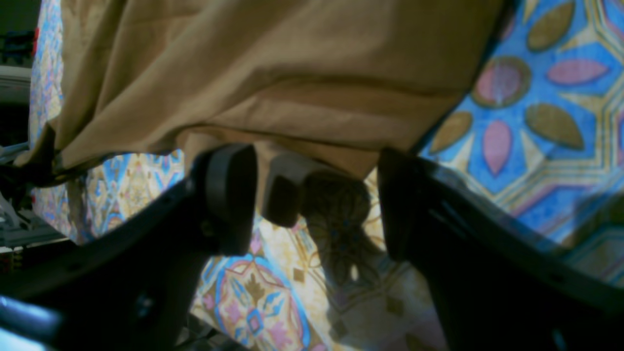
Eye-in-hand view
- Which is the more faraway one, the spot at [321, 273] or the spot at [538, 167]?
- the spot at [321, 273]
- Give the depth of the spot at [406, 221] relative to the camera.
- roughly 3.3 in
- I need the depth offset of the spot at [328, 295] relative to the spot at [545, 227], please.
- roughly 2.1 in
